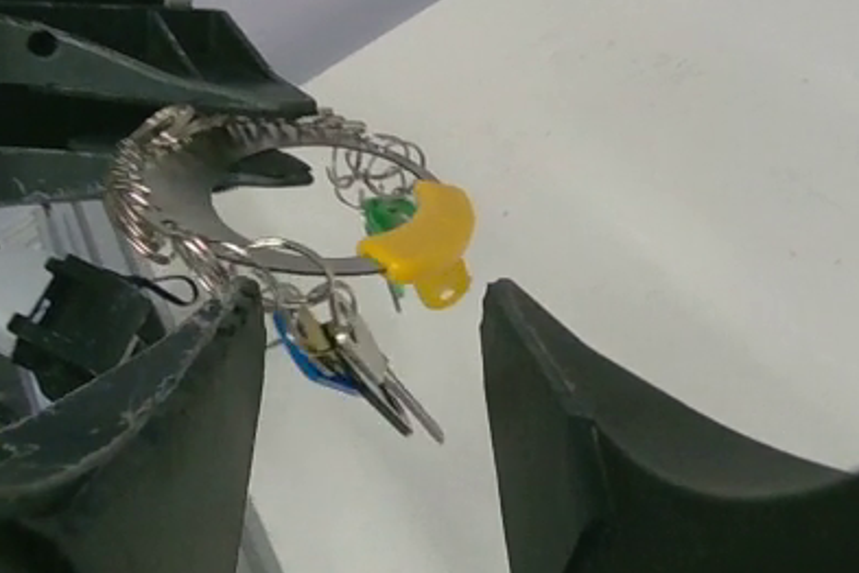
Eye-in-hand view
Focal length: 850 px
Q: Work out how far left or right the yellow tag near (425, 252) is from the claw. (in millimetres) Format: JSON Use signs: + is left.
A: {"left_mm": -12}
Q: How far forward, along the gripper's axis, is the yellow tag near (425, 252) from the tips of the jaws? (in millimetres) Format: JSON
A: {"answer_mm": 39}
